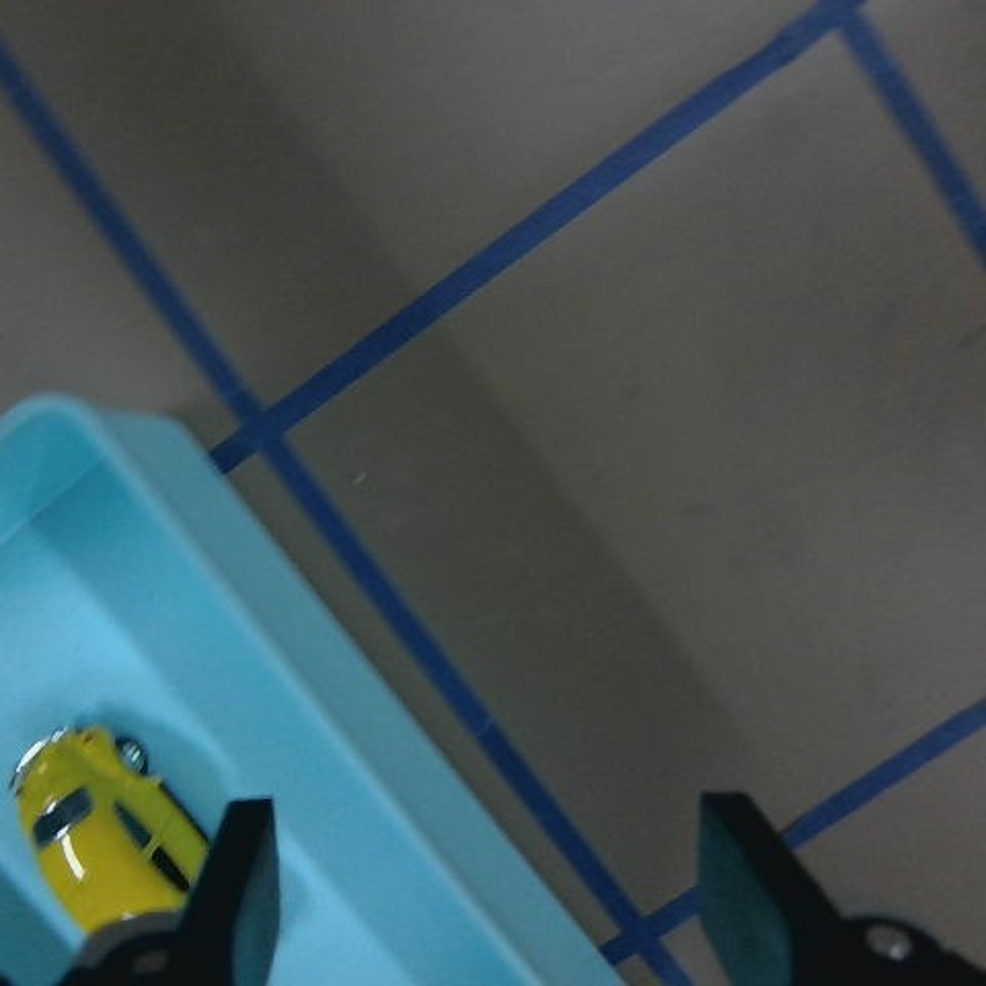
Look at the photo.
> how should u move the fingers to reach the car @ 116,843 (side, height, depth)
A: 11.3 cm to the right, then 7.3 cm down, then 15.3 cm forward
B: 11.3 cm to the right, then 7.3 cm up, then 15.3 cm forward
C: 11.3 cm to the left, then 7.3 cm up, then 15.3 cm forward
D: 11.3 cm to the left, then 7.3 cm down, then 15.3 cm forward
D
